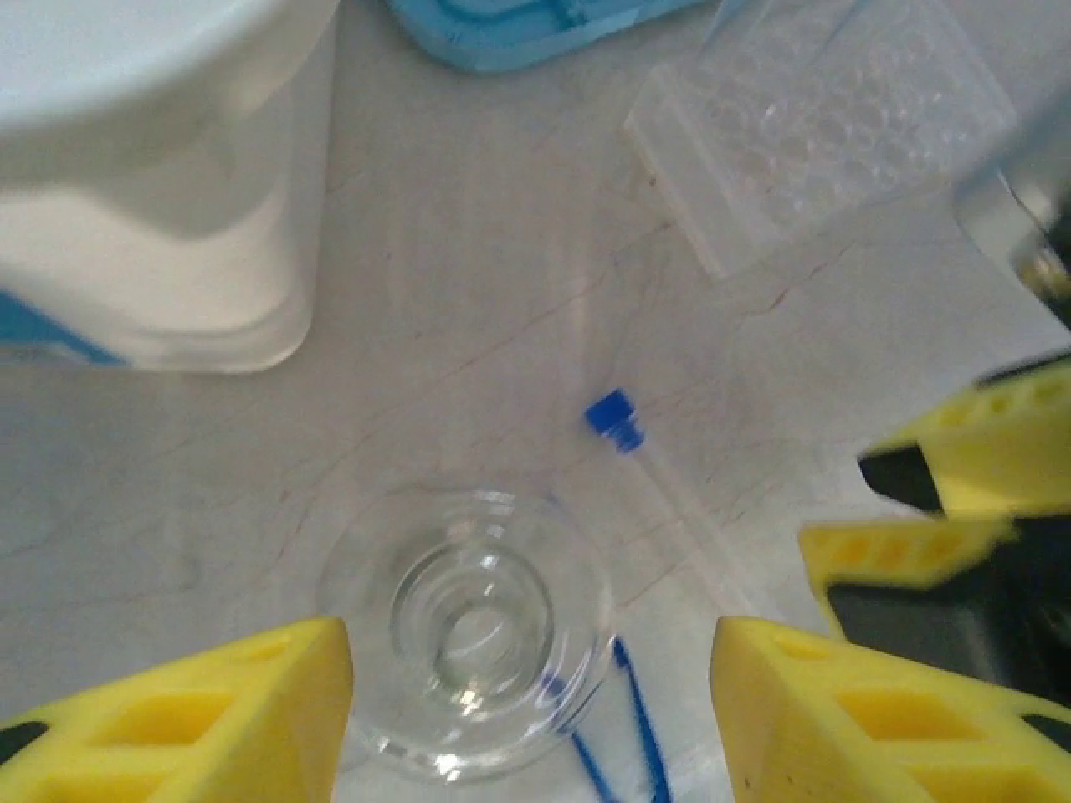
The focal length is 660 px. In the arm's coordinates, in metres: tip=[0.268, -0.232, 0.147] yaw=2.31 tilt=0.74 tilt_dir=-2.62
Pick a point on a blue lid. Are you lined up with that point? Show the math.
Blue lid: pixel (611, 417)
Where the gripper would land, going straight down: (451, 613)
Gap right in the image: about 0.052 m
Gap up in the image: about 0.065 m
Image right, in the arm's axes = (cos(yaw), sin(yaw)) = (cos(2.31), sin(2.31)) = (-0.674, 0.739)
Image up, in the arm's axes = (-sin(yaw), cos(yaw)) = (-0.739, -0.674)
Move = gap right * image right + gap up * image up = 0.052 * (-0.674, 0.739) + 0.065 * (-0.739, -0.674) = (-0.083, -0.005) m
Goal = tip + move = (0.268, -0.232) + (-0.083, -0.005) = (0.185, -0.237) m
Distance to move = sqrt((-0.083)^2 + (-0.005)^2) = 0.083 m
Lined up (within 0.02 m)? 0.083 >= 0.02, so no
